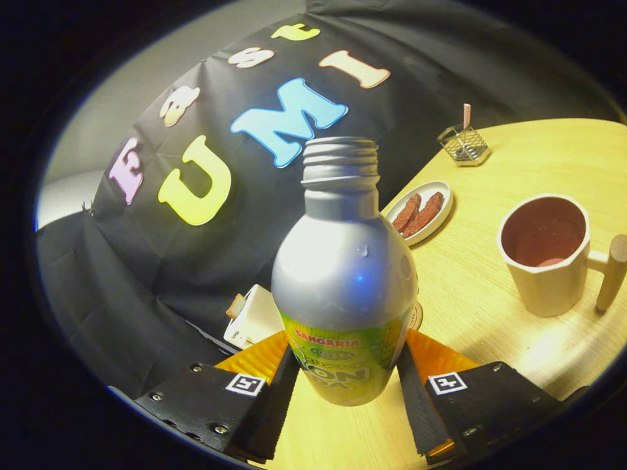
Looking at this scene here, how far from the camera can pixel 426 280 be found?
30.4 centimetres

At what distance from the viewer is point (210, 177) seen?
680 millimetres

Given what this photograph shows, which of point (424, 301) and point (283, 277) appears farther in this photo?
point (424, 301)

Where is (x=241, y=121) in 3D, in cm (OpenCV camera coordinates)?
(-27.7, -46.1, 63.6)

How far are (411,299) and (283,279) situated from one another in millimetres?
53

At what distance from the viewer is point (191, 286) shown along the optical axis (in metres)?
0.767

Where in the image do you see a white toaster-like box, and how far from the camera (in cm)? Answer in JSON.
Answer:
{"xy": [255, 316], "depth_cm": 42.0}

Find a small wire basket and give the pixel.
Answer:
[464, 145]

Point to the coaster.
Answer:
(417,315)

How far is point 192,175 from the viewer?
68.5cm

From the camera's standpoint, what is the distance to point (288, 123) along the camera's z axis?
0.638 m

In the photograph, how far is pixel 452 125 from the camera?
602 millimetres

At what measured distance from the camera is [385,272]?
72 millimetres

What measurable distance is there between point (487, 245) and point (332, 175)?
0.997 ft

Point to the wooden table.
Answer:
(578, 163)

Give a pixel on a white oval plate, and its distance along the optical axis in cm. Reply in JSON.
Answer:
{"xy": [440, 218], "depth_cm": 35.1}

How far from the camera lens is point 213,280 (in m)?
0.759

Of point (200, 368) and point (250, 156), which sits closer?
point (200, 368)

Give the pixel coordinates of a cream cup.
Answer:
(545, 258)

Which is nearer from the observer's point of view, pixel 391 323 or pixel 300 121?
pixel 391 323

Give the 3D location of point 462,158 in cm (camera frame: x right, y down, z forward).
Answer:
(36.8, -23.4, 41.9)

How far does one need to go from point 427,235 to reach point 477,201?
131 mm

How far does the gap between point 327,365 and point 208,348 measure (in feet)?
3.171
